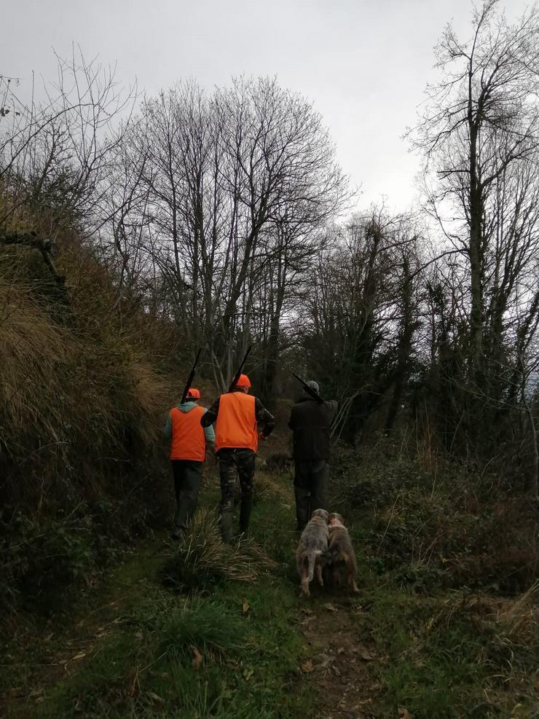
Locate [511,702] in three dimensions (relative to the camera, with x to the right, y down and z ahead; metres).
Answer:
(1.61, 2.28, 3.36)

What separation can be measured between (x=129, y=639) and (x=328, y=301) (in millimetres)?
16683

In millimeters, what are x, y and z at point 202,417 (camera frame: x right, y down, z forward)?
(-844, 730, 6340)

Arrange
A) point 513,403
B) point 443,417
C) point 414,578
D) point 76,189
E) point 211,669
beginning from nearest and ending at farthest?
point 211,669 → point 414,578 → point 76,189 → point 513,403 → point 443,417

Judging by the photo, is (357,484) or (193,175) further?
(193,175)

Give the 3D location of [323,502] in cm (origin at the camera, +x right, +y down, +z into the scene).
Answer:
(76, 200, 709)

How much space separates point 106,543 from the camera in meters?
5.27

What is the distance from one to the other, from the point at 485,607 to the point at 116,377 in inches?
187

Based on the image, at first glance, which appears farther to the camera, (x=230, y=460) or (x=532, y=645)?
(x=230, y=460)

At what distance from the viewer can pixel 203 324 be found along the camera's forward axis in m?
14.9

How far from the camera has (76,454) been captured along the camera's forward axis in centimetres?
540

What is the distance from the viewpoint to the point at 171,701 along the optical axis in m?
3.17

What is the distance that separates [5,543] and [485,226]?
15318mm

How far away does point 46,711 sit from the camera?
308cm

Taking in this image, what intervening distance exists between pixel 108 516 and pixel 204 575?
4.66 ft

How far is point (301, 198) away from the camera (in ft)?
50.8

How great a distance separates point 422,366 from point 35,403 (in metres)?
18.1

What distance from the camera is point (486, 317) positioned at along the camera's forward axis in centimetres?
1455

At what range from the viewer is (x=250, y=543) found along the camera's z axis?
5.97 meters

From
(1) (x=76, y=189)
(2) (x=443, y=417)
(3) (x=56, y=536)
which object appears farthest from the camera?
(2) (x=443, y=417)

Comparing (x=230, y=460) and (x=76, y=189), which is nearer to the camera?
(x=230, y=460)

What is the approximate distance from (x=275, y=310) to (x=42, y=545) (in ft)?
50.5

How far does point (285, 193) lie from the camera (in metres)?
15.4
